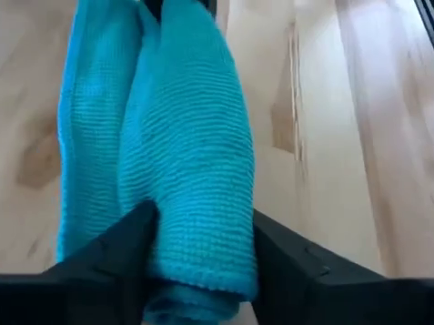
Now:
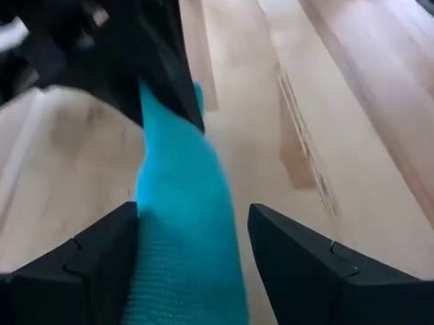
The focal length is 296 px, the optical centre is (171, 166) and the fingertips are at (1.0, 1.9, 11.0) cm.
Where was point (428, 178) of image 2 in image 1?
[382, 175]
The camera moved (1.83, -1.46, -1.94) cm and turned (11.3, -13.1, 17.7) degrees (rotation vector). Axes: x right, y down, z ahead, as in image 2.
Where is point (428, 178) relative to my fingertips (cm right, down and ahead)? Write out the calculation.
In image 1: (382, 175)
Lens distortion: small
Corrected for the turn = (382, 175) rotated by (-11.3, 13.1, -17.7) degrees = (507, 150)
Parallax in x = 507 - 428 = 79 px
Pixels from centre = 507 - 171 = 336 px
Depth = (focal length * move right - pixels from centre * move ahead) / parallax = (296 * 1.83 - 336 * (-1.94)) / 79 = (541.68 - (-651.84)) / 79 = 1193.52 / 79 = 15.1 cm
Right of the camera: about 13.3 cm
Down from the camera: about 0.7 cm
Offset = (right, down, depth) - fingertips = (13.3, 0.7, 15.1) - (1.0, 1.9, 11.0) = (12.3, -1.2, 4.1) cm
Would the fingertips close on that exact spot? no
